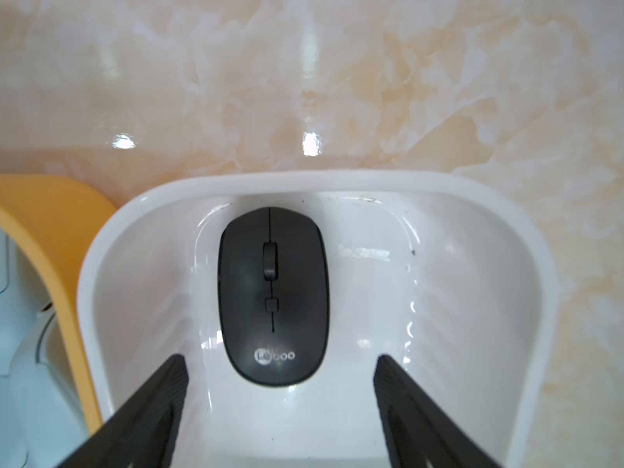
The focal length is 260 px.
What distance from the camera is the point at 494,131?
0.139m

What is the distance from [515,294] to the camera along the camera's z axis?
0.340 feet

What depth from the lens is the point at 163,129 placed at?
0.395ft

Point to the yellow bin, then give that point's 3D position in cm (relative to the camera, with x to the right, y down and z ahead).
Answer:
(37, 210), at (-10.1, -0.8, 8.4)

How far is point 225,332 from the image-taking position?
129 mm

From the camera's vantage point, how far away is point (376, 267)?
0.153 m

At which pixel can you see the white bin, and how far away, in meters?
[319,181], 0.073 meters

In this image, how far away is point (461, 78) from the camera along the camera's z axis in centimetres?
13.1

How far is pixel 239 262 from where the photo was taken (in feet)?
0.404

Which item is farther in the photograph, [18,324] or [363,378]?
[363,378]

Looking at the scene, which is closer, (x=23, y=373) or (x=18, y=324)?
(x=23, y=373)

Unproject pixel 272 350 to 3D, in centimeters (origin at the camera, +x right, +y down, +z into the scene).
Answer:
(-2.1, 5.4, 13.1)

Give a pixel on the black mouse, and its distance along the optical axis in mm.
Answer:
[272,295], 126 mm

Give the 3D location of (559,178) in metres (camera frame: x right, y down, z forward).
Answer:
(0.126, -0.027, 0.150)

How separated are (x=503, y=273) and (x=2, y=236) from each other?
0.216 metres

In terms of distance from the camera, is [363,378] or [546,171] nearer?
[546,171]

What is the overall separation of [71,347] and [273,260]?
0.081 meters

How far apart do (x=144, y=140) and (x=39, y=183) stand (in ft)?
0.151

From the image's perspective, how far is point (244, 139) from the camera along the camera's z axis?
12.6cm

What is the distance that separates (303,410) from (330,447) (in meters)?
0.037
